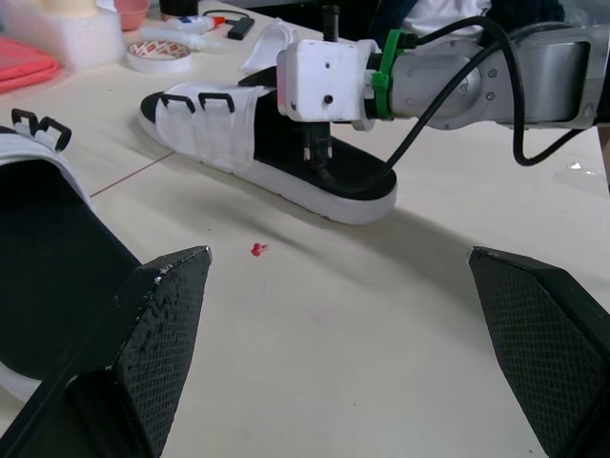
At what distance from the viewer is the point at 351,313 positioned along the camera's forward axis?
0.758 ft

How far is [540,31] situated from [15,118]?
33.3 cm

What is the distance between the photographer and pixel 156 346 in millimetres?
67

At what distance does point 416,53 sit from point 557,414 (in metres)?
0.227

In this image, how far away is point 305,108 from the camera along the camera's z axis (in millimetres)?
235

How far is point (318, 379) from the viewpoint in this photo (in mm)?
196

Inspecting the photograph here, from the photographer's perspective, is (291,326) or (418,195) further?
(418,195)

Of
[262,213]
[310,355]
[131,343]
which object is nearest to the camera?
[131,343]

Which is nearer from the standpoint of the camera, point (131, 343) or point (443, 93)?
point (131, 343)

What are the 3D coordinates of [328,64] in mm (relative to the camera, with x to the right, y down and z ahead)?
(15, -102, 233)

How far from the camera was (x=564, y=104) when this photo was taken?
21.1 cm

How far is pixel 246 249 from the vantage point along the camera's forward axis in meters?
0.259

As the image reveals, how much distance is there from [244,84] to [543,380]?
305 mm

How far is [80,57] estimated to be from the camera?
1.492 ft

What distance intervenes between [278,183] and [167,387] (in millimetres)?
240

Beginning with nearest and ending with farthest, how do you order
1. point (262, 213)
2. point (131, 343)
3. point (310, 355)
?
point (131, 343) < point (310, 355) < point (262, 213)

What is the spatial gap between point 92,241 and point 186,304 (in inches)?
6.57

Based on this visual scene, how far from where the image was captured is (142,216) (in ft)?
0.884

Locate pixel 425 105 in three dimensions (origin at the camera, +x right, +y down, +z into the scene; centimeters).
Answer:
(7.7, -7.9, 23.9)

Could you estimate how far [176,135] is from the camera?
328mm

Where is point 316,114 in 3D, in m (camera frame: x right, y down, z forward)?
(0.008, -0.073, 0.240)

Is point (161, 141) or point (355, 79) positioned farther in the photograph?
point (161, 141)

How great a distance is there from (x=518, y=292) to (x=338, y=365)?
0.465ft
